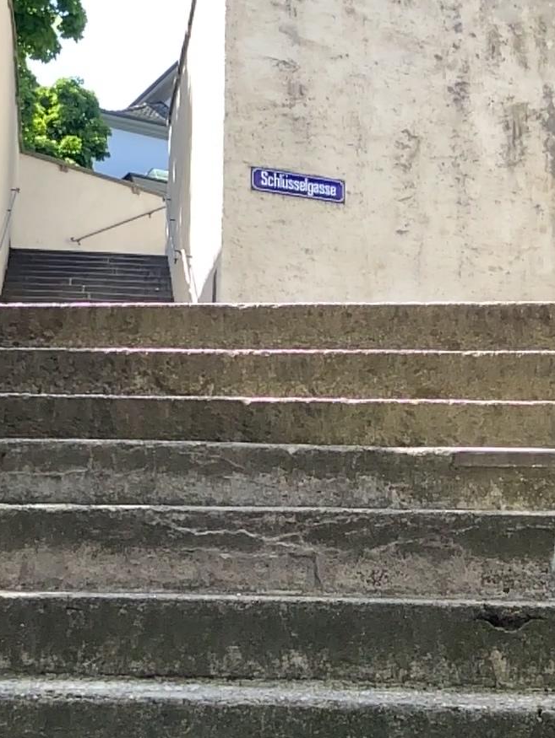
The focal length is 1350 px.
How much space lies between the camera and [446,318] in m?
3.92

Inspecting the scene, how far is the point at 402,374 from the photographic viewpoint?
354 cm

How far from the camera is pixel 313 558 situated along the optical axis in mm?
2617

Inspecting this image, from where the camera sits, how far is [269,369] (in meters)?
3.60

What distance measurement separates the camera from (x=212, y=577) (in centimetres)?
254
